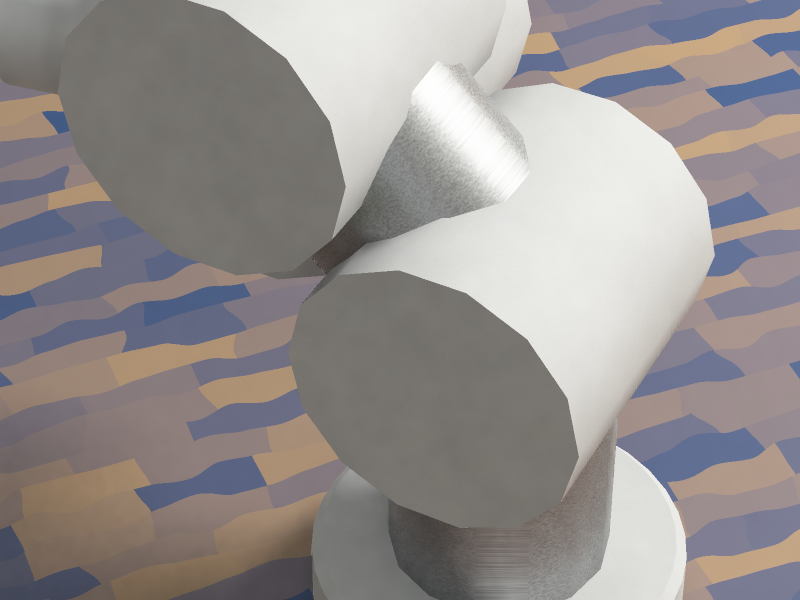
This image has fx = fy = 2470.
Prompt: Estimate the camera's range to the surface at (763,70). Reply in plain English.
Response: Relative to the camera, the surface at (763,70) sits at a depth of 1.242m.

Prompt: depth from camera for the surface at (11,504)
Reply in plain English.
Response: The estimated depth of the surface at (11,504) from the camera is 1.008m.

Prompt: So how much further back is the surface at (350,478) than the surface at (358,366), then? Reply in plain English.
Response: Compared with the surface at (358,366), the surface at (350,478) is farther from the lens by 0.131m.

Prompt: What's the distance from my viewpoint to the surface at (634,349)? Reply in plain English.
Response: From the lens, the surface at (634,349) is about 0.840m away.

